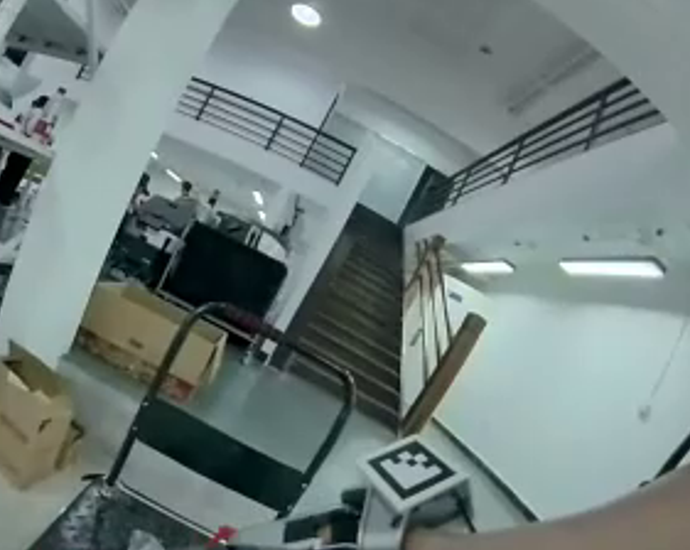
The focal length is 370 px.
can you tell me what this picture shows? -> a tilted view of an indoor space with a dark staircase, black railings on an upper level, some brown boxes, a black-handled trolley and a black-and-white square marker near the bottom.
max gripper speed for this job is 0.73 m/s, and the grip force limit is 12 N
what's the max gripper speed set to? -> the max gripper speed is set to 0.73 m/s.
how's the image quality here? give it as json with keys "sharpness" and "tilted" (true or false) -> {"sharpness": "soft and a bit blurry", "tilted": true}
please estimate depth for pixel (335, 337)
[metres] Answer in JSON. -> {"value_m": 3.82}
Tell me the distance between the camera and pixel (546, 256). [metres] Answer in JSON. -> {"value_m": 4.62}
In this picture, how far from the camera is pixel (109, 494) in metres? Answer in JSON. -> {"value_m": 0.77}
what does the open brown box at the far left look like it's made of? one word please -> cardboard
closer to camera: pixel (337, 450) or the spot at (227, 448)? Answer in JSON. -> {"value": "spot at (227, 448)"}
